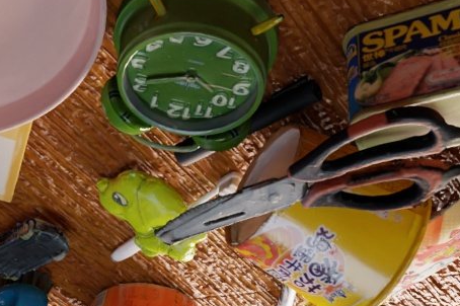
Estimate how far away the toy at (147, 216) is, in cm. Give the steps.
Opposite edges: (127, 169), (185, 262)
True span ~ 9.5 cm
Span in the image = sqrt((185 - 127)**2 + (262 - 169)**2) = 110 px
Focal length ~ 930 px
Depth = focal length * true span / span in the image = 930 * 9.5 / 110 = 80.3 cm
